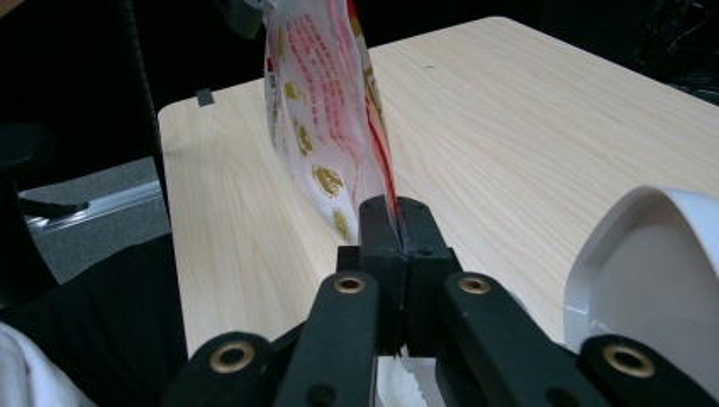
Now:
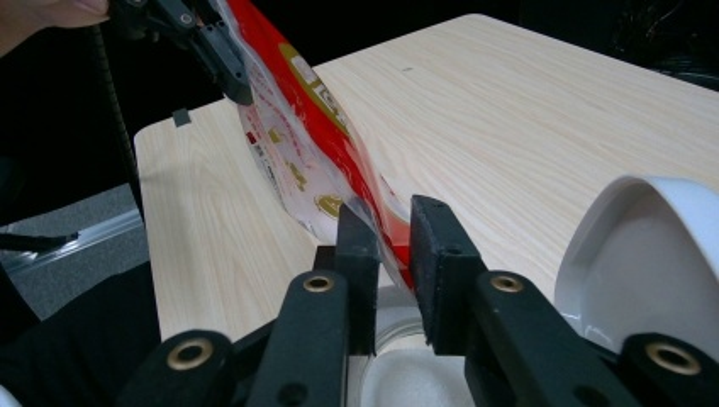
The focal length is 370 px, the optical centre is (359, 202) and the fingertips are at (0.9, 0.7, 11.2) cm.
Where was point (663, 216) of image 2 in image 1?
[676, 224]
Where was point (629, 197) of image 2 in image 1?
[645, 206]
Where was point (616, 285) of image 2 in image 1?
[624, 285]
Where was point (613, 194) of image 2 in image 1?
[629, 202]
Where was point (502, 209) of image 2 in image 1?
[514, 211]
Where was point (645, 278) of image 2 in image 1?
[652, 280]
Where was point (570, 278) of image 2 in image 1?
[581, 277]
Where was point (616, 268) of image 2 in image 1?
[626, 270]
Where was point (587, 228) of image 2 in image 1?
[601, 232]
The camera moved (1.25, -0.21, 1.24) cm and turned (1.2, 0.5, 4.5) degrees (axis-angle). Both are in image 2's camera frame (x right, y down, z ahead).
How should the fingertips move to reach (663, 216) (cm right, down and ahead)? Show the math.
In image 1: (676, 224)
Lens distortion: small
With the camera's turn undone = (676, 224) rotated by (-1.2, -0.5, -4.5) degrees = (672, 207)
Disparity in x = 672 - 663 = 9 px, too small to triangulate
Depth ≈ 9.7 cm
Right of the camera ≈ 8.1 cm
Down from the camera ≈ 0.4 cm
Offset = (right, down, depth) - fingertips = (8.1, 0.4, 9.7) - (0.9, 0.7, 11.2) = (7.2, -0.3, -1.5) cm
If I closed now, would that point be between the fingertips? no
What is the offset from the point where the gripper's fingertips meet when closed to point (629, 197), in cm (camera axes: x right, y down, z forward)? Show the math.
In image 1: (645, 206)
Lens distortion: small
With the camera's turn undone = (645, 206) rotated by (-1.2, -0.5, -4.5) degrees = (640, 192)
Disparity in x = 640 - 629 = 11 px
Pixels from centre = 640 - 359 = 281 px
Depth = (focal length * move right - pixels from centre * move ahead) / disparity = (370 * 1.25 - 281 * 1.24) / 11 = (462.5 - 348.44) / 11 = 114.06 / 11 = 10.4 cm
Right of the camera = (x - centre x) * depth / focal length = (629 - 359) * 10.4 / 370 = 7.6 cm
Down from the camera = (y - centre y) * depth / focal length = (197 - 202) * 10.4 / 370 = -0.1 cm
Offset = (right, down, depth) - fingertips = (7.6, -0.1, 10.4) - (0.9, 0.7, 11.2) = (6.7, -0.8, -0.8) cm
If I closed now, would that point be between the fingertips? no
